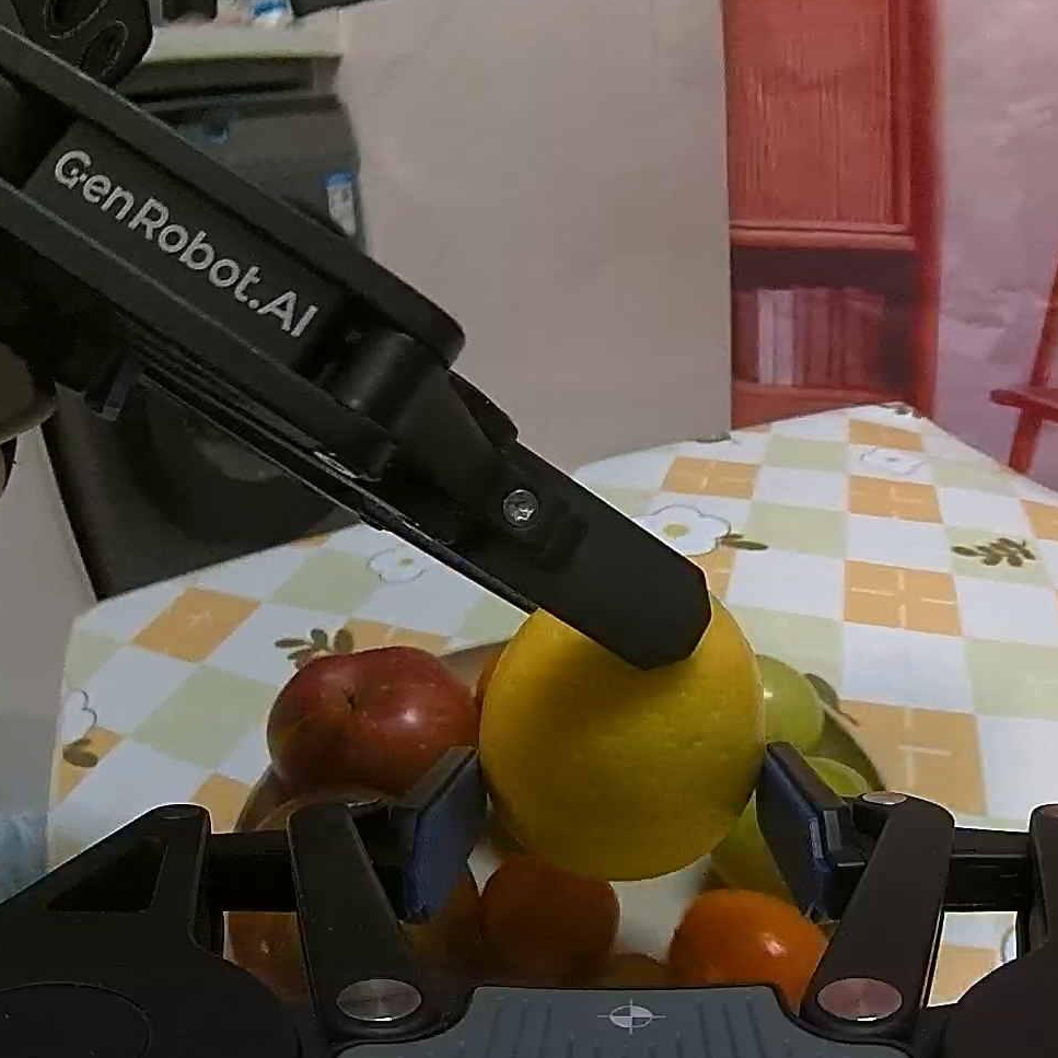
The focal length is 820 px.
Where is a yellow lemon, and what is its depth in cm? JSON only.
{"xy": [618, 774], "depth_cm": 12.4}
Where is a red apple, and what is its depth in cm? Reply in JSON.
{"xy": [375, 714], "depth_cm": 21.6}
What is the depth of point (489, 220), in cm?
113.5
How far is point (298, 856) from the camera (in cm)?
8.1
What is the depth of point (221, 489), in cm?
95.6
